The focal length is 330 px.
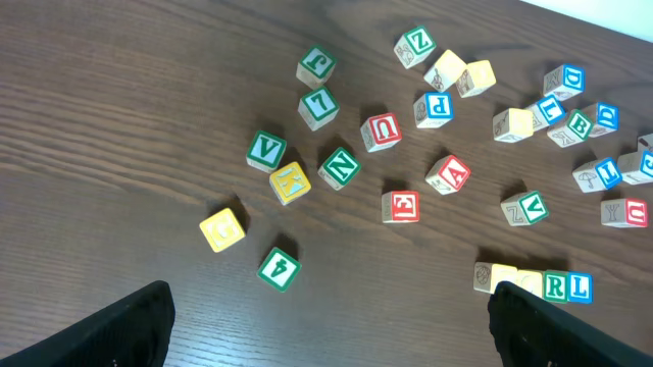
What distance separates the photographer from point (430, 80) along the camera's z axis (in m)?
0.391

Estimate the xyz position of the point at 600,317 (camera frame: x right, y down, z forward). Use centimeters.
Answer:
(31.9, 15.8, 38.6)

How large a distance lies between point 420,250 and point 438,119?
0.142 m

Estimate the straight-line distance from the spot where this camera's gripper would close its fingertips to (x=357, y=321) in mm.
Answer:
264

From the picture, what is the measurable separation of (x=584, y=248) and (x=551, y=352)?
42.0 cm

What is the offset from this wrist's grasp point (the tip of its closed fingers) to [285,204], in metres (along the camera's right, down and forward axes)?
(-0.043, -0.013, 0.239)

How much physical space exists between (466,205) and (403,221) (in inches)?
3.16

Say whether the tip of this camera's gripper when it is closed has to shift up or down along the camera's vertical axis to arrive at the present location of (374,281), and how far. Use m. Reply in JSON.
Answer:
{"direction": "down", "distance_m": 0.068}

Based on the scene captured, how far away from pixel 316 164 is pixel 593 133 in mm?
355

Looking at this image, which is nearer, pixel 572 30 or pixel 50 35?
pixel 50 35

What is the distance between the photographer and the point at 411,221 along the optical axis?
363mm

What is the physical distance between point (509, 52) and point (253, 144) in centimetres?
35.2

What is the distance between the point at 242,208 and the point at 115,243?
0.119 meters

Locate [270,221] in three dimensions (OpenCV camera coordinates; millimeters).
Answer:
(-59, 38, 336)

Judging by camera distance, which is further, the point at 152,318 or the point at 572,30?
the point at 572,30

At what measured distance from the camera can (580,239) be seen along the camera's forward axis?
39.9cm

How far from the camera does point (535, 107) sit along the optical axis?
0.387 metres

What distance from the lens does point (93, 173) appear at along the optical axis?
31.3 cm

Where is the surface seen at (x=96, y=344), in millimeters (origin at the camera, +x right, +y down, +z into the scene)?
(-47, 32, 66)

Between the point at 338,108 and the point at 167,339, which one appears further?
the point at 338,108

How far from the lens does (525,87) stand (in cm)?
42.2

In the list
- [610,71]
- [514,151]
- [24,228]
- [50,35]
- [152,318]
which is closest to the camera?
[152,318]

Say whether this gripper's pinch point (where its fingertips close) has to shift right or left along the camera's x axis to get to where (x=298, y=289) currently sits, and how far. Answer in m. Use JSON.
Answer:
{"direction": "left", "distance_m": 0.029}

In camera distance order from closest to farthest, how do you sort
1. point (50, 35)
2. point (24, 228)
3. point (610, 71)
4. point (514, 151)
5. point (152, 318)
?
point (152, 318) → point (24, 228) → point (50, 35) → point (514, 151) → point (610, 71)

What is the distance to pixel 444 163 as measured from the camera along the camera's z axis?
35.0cm

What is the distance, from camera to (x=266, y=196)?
13.35 inches

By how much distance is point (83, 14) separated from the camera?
337 mm
